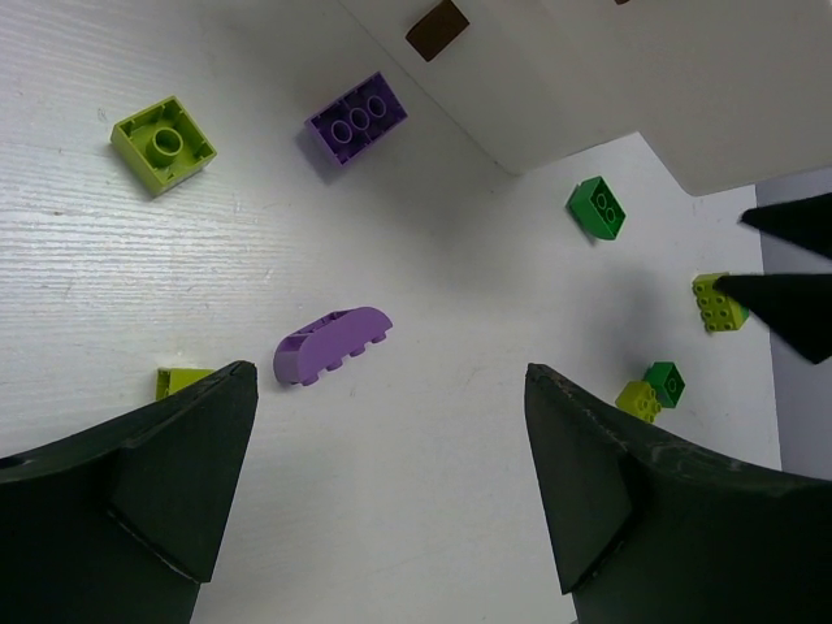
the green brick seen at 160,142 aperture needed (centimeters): 3.6
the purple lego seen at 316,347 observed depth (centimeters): 26.0
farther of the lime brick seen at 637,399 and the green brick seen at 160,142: lime brick
